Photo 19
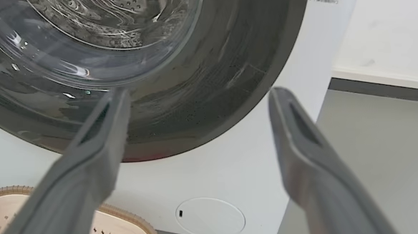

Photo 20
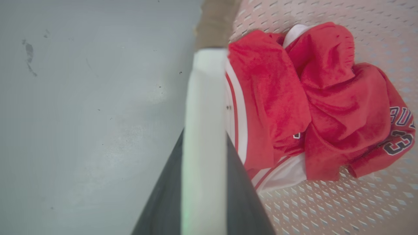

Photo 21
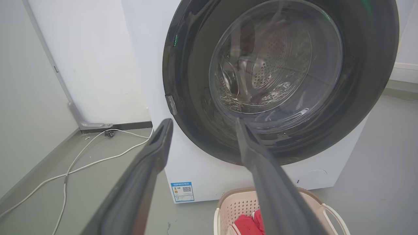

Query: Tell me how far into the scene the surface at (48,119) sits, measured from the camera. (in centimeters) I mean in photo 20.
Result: 20 cm.
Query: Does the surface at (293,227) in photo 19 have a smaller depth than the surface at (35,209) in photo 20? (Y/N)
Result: N.
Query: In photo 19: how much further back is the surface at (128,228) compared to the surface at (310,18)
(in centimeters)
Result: 16 cm.
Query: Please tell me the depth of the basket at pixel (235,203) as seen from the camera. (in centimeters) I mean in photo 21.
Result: 50 cm.
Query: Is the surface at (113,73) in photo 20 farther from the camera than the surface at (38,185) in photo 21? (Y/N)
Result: N.
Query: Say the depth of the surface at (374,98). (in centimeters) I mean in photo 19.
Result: 110 cm.
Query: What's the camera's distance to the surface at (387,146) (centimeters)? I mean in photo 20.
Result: 19 cm.
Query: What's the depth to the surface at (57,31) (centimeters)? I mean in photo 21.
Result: 79 cm.
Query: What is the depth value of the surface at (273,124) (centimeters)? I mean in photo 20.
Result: 19 cm.
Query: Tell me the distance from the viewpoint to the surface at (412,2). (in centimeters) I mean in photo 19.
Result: 89 cm.
